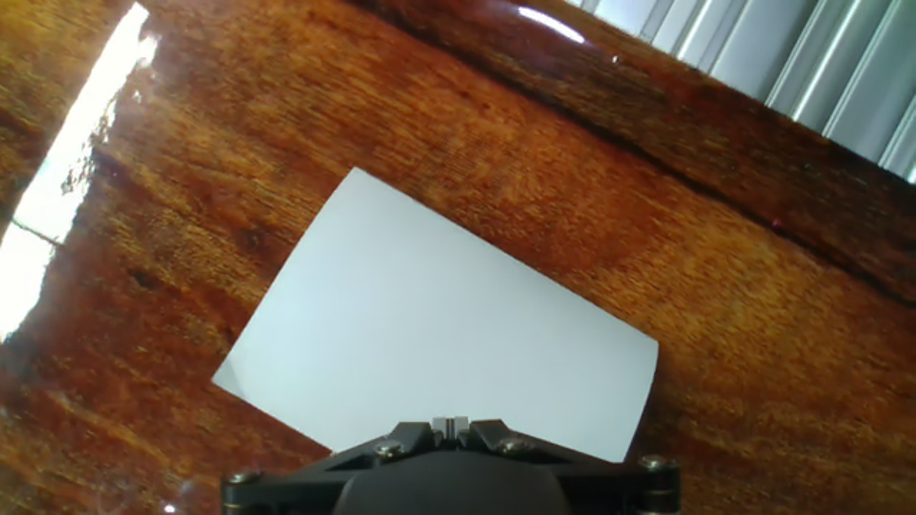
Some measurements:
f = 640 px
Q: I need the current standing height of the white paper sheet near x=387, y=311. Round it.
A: 0.05 m
